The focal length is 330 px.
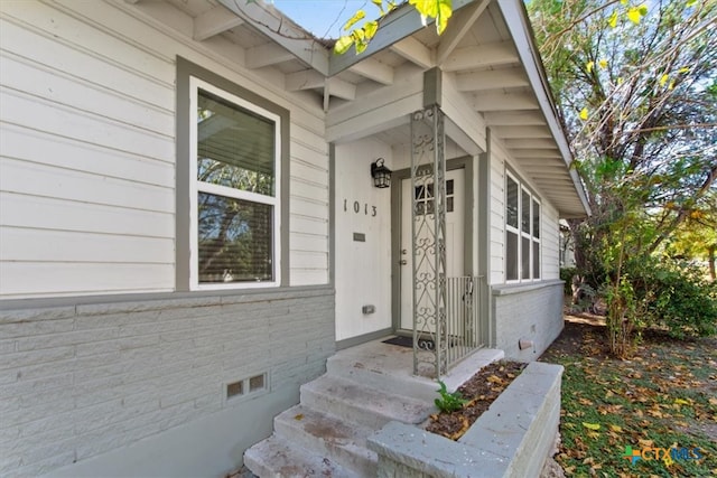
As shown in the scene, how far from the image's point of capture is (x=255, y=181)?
2.82 meters

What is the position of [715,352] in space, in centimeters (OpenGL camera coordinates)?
(653, -207, -608)

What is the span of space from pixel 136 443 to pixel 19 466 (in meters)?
0.52

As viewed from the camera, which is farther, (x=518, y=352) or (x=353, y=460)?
(x=518, y=352)

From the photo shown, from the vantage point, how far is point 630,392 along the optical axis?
418 cm

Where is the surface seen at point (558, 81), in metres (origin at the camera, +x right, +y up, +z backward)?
(4.98, 3.93, -8.27)

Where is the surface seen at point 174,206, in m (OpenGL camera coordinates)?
(-1.26, 0.22, -2.27)

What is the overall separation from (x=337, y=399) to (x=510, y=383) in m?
1.43

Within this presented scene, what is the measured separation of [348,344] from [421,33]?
309 cm

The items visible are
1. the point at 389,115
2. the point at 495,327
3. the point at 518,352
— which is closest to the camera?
the point at 389,115

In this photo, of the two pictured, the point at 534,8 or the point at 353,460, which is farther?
the point at 534,8

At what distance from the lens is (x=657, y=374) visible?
16.0ft

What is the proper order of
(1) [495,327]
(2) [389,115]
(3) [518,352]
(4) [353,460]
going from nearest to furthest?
(4) [353,460] → (2) [389,115] → (1) [495,327] → (3) [518,352]

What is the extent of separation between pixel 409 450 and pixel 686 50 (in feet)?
20.0

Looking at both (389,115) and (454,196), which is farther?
(454,196)

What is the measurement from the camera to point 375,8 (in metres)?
2.32

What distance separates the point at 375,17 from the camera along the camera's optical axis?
2.37 meters

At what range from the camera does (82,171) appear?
188 cm

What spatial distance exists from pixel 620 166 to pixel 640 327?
3.32 metres

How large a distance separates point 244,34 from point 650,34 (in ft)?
25.4

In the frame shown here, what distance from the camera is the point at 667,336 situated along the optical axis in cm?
730

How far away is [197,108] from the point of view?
2451mm

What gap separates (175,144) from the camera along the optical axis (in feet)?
7.54
